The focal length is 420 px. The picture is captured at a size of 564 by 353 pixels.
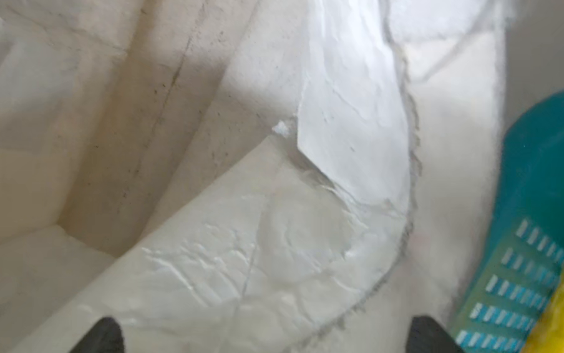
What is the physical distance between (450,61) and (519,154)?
5.8 cm

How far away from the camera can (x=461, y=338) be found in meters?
0.162

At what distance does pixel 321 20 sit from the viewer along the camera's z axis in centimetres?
13.6

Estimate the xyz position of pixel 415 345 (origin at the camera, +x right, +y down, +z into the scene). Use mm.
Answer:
(28, 33, 98)

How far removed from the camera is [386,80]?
11.7 cm

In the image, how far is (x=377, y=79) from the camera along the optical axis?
0.119 m

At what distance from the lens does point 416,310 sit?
12.4cm

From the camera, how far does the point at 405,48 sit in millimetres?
107

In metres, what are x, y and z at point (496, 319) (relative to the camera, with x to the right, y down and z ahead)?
(0.083, 0.050, 0.177)

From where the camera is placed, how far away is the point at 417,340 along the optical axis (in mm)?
97

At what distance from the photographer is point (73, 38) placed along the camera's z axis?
0.863 feet

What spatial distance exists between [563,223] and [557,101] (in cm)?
5.6

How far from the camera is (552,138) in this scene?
0.456 ft

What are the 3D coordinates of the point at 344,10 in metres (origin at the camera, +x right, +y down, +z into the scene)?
(0.018, -0.046, 0.119)
